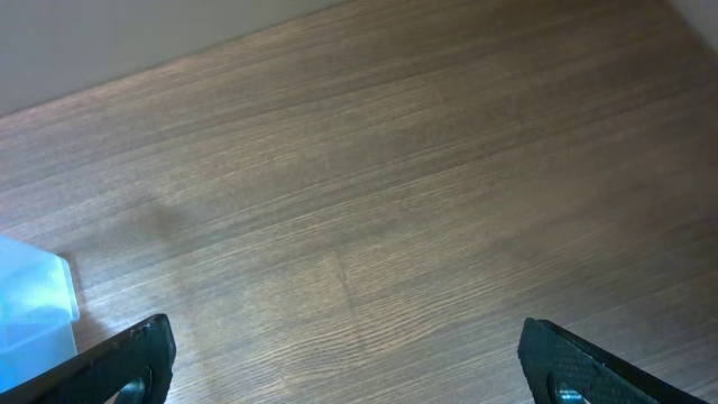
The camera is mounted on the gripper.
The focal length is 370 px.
Tell me the distance from the camera to pixel <278, 175>.
The depth is 37.6 centimetres.
What's the range from the camera to pixel <698, 364>?
30.8 centimetres or so.
Please tell me the depth of pixel <88, 60> as seen from the camera.
39.0 centimetres from the camera.
Please determine how far apart pixel <356, 318> and pixel <551, 210> are.
It's about 21.7 centimetres.
